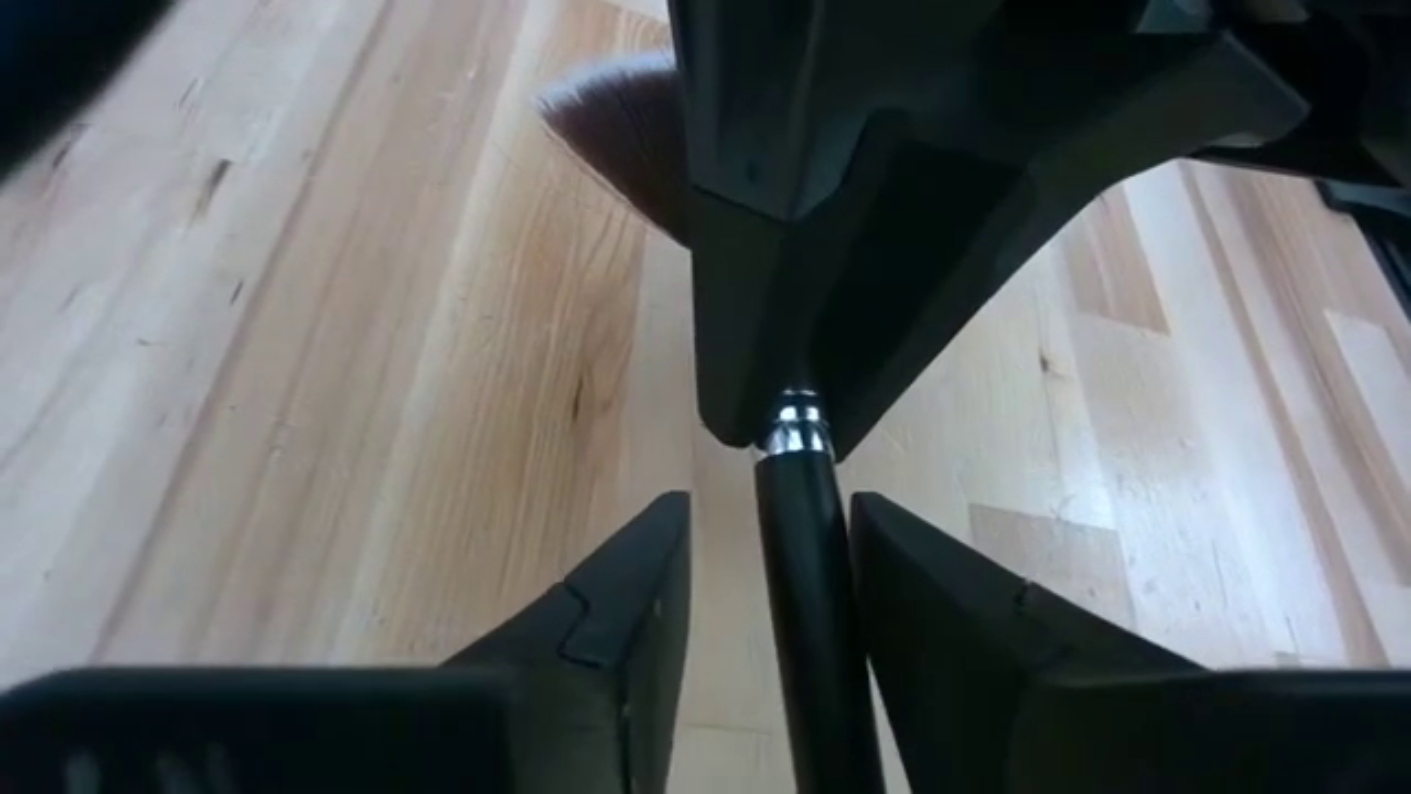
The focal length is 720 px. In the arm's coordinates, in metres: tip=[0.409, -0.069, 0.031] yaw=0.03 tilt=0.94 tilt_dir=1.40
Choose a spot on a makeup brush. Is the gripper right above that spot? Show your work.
Makeup brush: pixel (609, 111)
Spot straight below the gripper: (776, 528)
Gap right in the image ~ -0.035 m
Gap up in the image ~ 0.046 m
Image right, in the arm's axes = (cos(yaw), sin(yaw)) = (cos(0.03), sin(0.03)) = (1.000, 0.030)
Image up, in the arm's axes = (-sin(yaw), cos(yaw)) = (-0.030, 1.000)
Move = gap right * image right + gap up * image up = -0.035 * (1.000, 0.030) + 0.046 * (-0.030, 1.000) = (-0.036, 0.045) m
Goal = tip + move = (0.409, -0.069) + (-0.036, 0.045) = (0.373, -0.024) m
Distance to move = sqrt((-0.036)**2 + 0.045**2) = 0.058 m
Lined up (within 0.02 m)? 0.058 >= 0.02, so no
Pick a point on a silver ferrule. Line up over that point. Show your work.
Silver ferrule: pixel (796, 433)
Spot straight below the gripper: (776, 528)
Gap right in the image ~ 0.000 m
Gap up in the image ~ 0.012 m
Image right, in the arm's axes = (cos(yaw), sin(yaw)) = (cos(0.03), sin(0.03)) = (1.000, 0.030)
Image up, in the arm's axes = (-sin(yaw), cos(yaw)) = (-0.030, 1.000)
Move = gap right * image right + gap up * image up = 0.000 * (1.000, 0.030) + 0.012 * (-0.030, 1.000) = (0.000, 0.012) m
Goal = tip + move = (0.409, -0.069) + (0.000, 0.012) = (0.409, -0.057) m
Distance to move = sqrt(0.000**2 + 0.012**2) = 0.012 m
Lined up before moving (within 0.02 m)? 0.012 < 0.02, so yes
